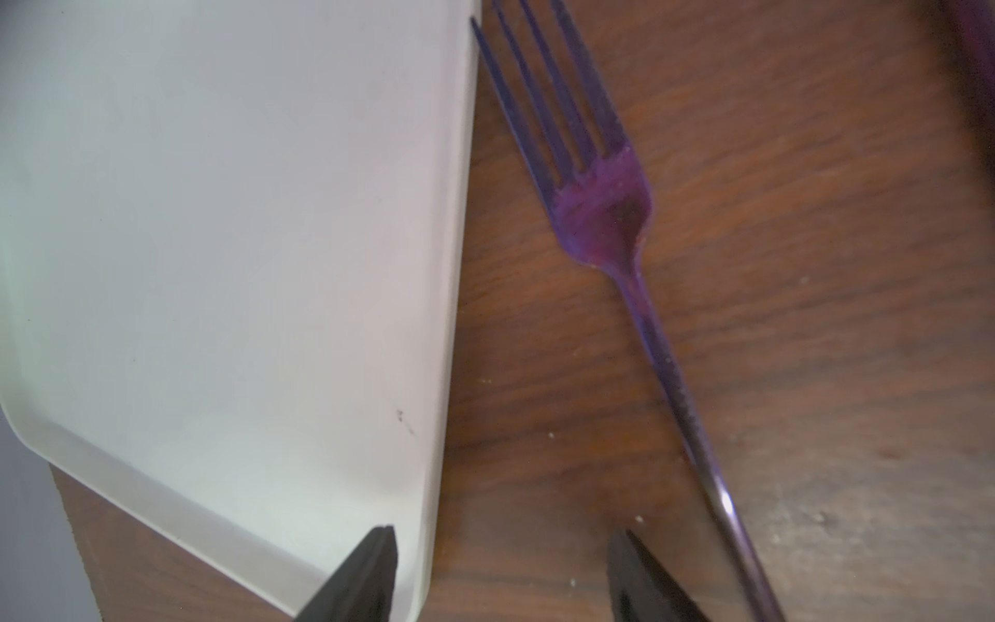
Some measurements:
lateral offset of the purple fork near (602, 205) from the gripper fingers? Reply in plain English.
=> 27 millimetres to the right, roughly.
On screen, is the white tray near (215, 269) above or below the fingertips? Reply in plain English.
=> In the picture, the white tray near (215, 269) is above the fingertips.
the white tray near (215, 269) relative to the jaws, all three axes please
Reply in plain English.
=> The white tray near (215, 269) is 120 millimetres to the left, 46 millimetres up and 83 millimetres forward.
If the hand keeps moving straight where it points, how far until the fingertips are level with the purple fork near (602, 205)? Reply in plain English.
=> About 33 millimetres along the axis.
